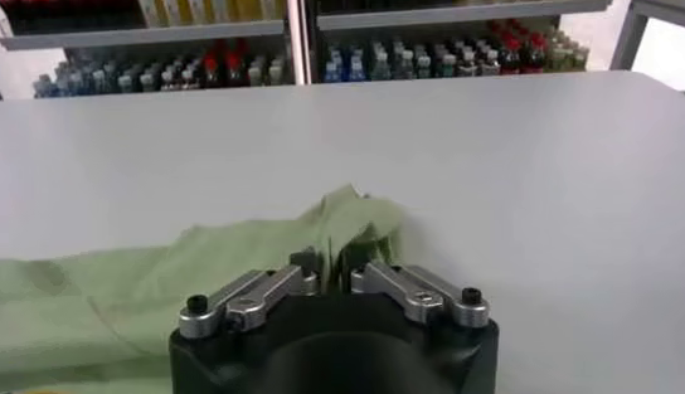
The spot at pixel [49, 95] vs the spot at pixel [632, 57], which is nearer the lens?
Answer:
the spot at pixel [632, 57]
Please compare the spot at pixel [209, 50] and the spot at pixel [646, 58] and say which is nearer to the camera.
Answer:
the spot at pixel [209, 50]
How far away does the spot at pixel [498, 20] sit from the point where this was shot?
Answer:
about 1.39 metres
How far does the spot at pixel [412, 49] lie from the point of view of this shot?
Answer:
about 1.41 metres
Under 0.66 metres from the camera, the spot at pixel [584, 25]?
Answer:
no
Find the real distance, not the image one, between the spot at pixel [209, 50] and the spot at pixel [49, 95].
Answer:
about 0.53 metres
